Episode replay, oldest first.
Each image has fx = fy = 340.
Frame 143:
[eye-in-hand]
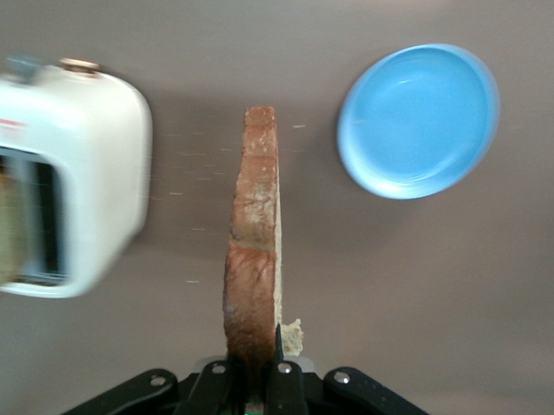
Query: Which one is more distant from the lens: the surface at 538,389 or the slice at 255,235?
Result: surface at 538,389
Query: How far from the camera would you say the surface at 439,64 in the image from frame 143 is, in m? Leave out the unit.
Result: 0.420
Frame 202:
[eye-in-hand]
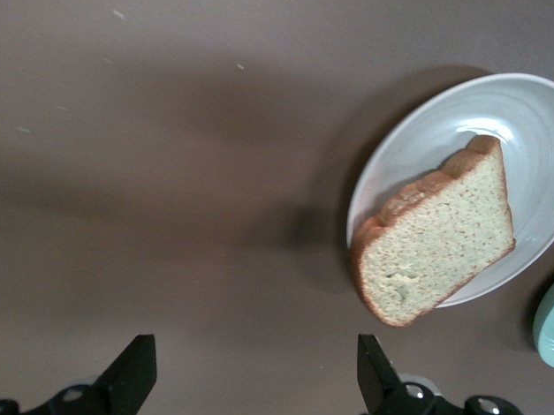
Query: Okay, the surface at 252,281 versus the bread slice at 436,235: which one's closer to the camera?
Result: bread slice at 436,235
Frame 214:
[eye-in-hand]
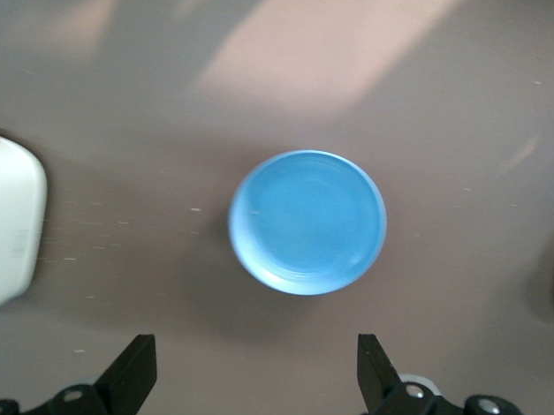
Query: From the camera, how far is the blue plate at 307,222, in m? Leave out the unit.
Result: 0.464
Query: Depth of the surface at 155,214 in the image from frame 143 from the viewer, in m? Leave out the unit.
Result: 0.509
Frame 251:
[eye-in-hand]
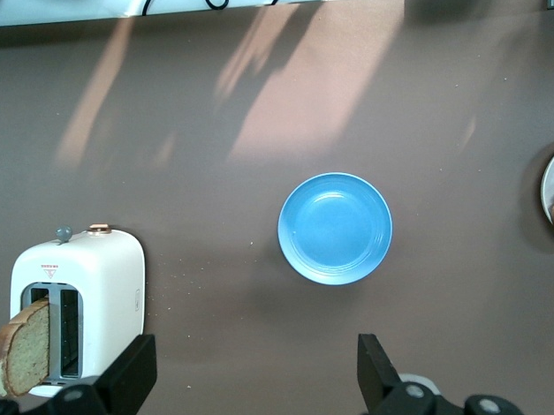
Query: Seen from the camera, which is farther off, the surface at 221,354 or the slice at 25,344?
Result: surface at 221,354
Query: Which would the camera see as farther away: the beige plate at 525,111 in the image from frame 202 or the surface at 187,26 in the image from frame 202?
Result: beige plate at 525,111 in the image from frame 202
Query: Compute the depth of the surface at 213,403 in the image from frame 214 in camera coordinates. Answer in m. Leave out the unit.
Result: 0.559
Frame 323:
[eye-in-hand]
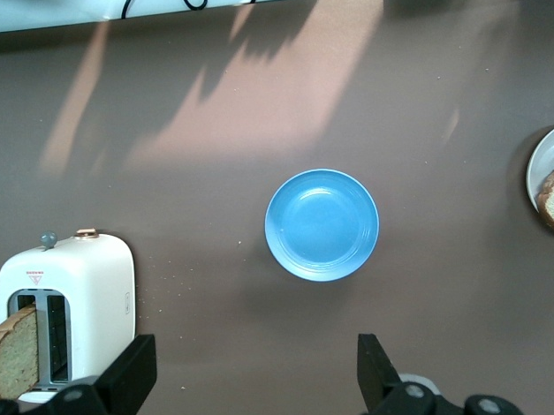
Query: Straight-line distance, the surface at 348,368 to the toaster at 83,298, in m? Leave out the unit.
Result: 0.474
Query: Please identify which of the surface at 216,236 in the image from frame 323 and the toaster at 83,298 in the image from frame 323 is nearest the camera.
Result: toaster at 83,298 in the image from frame 323
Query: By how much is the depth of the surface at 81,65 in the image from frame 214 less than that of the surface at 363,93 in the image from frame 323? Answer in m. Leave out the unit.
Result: 0.188
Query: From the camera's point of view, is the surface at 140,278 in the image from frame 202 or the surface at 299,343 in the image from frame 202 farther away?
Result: surface at 299,343 in the image from frame 202
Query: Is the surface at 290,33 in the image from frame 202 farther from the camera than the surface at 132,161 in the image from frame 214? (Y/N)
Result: N
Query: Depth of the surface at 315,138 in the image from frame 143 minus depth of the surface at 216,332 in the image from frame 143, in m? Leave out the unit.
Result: -0.145
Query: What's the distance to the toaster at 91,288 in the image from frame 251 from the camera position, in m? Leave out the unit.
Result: 0.474
